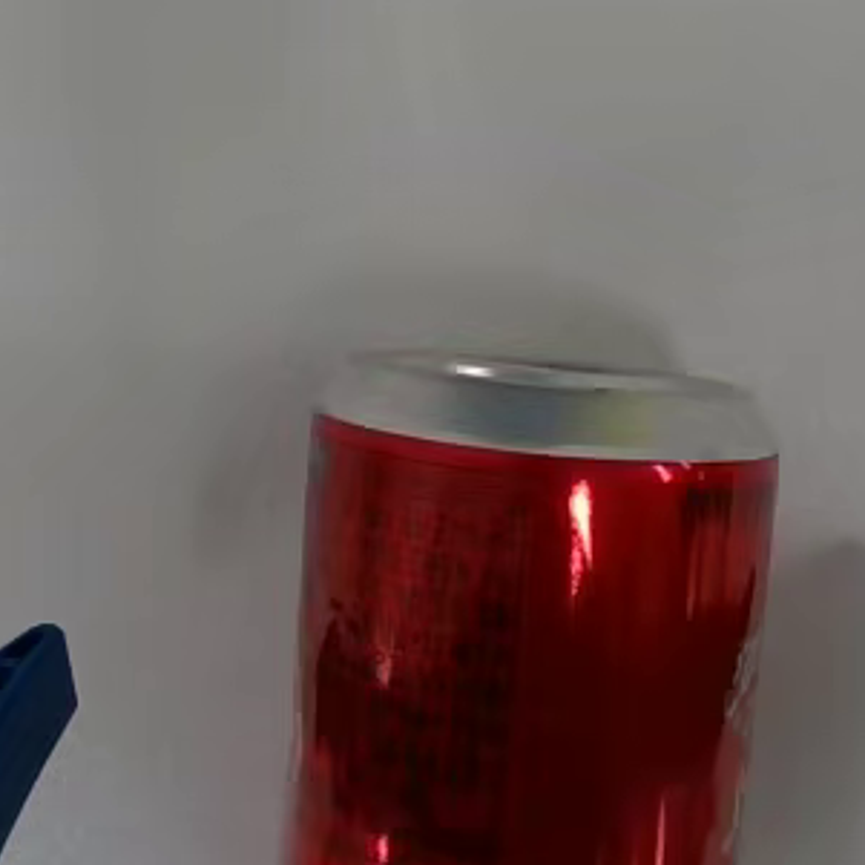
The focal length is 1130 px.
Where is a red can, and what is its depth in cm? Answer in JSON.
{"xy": [533, 783], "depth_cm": 10.6}
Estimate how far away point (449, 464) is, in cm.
10.6
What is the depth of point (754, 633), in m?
0.118
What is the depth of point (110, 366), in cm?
15.4
